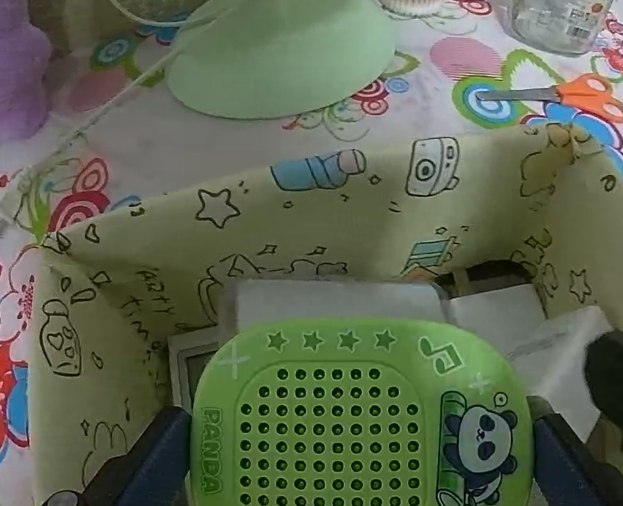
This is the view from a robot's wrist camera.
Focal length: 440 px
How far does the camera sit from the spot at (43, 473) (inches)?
3.6 in
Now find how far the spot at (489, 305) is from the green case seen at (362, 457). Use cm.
9.4 cm
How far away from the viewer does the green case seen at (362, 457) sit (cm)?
9.8 cm
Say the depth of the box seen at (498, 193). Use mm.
138 mm
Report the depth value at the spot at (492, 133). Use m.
0.125 m
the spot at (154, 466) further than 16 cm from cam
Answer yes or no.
No
